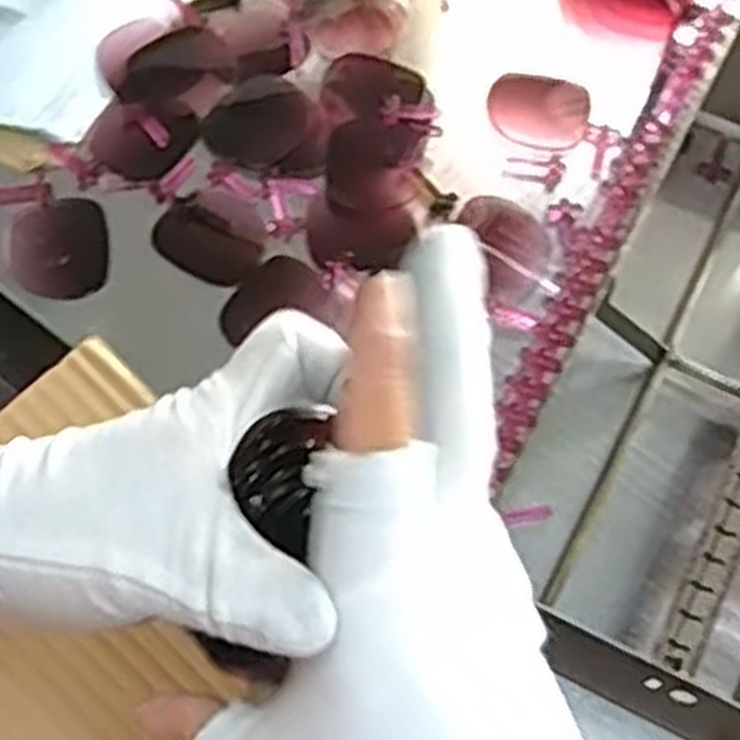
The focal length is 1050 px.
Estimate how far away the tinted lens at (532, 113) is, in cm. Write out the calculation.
Edge pixels: (486, 113), (590, 113)
Actual size ~ 5.3 cm
Size in pixels = 590 - 486 = 104 px
Depth = focal length * actual size / size in pixels = 1050 * 5.3 / 104 = 53.5 cm
